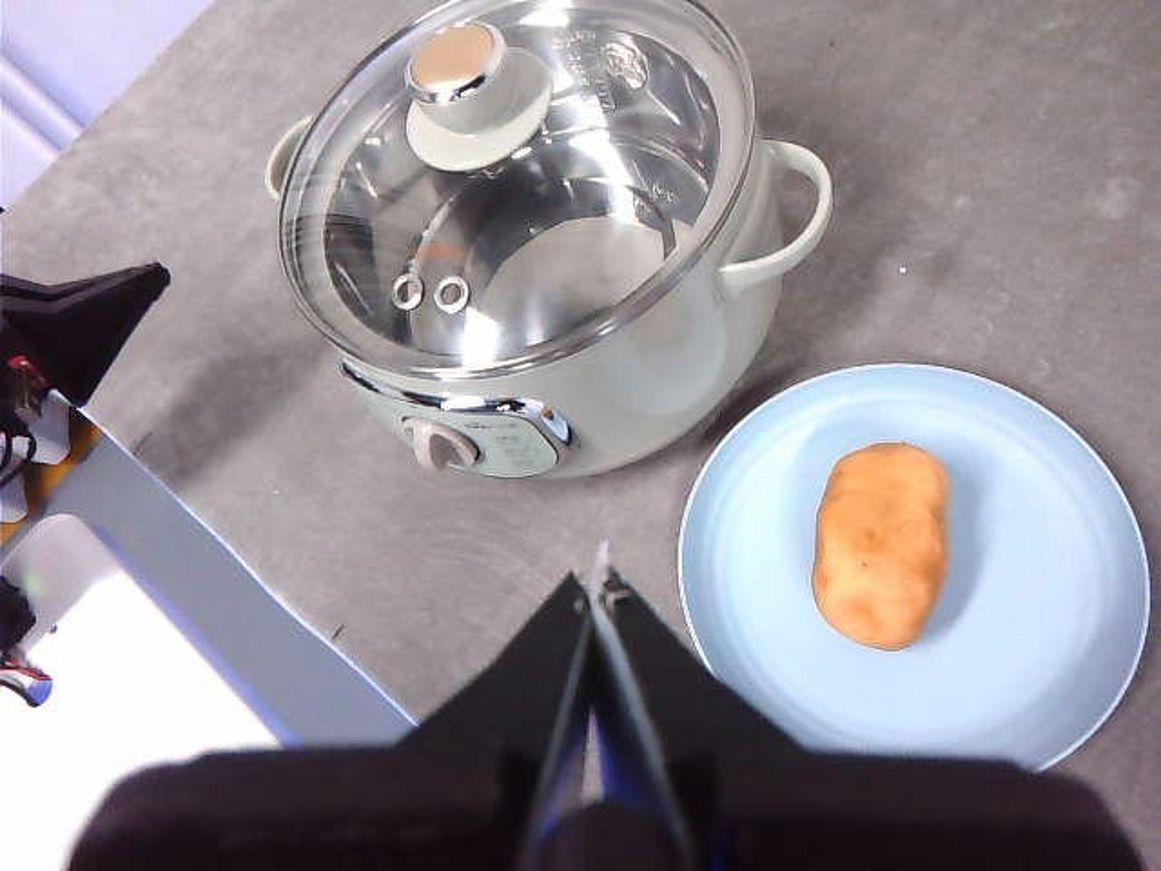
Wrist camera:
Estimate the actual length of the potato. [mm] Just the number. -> 90
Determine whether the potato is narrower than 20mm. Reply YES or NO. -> NO
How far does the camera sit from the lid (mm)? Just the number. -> 358
